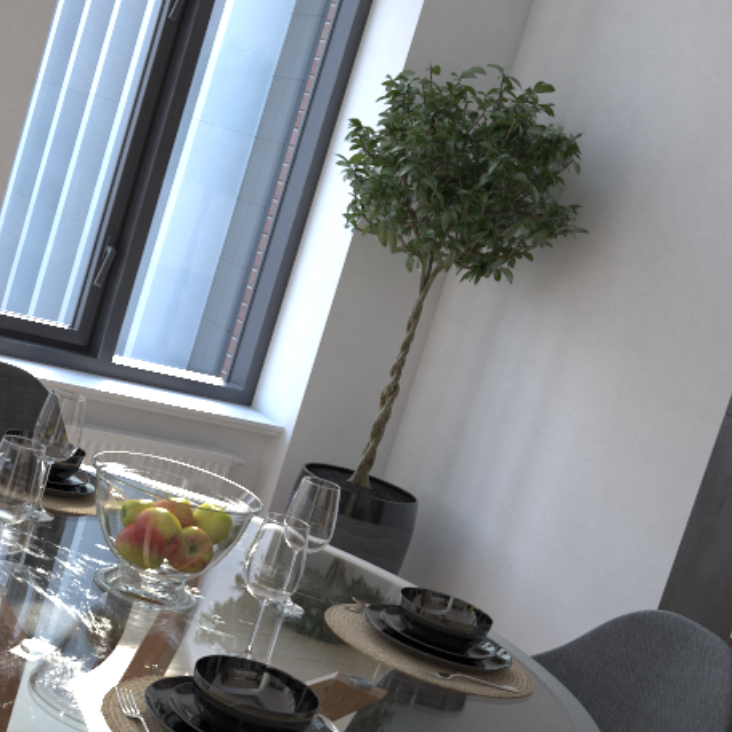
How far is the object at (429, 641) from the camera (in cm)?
237.9
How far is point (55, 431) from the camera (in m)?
2.441
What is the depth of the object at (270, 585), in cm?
201.8
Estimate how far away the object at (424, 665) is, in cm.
238.1
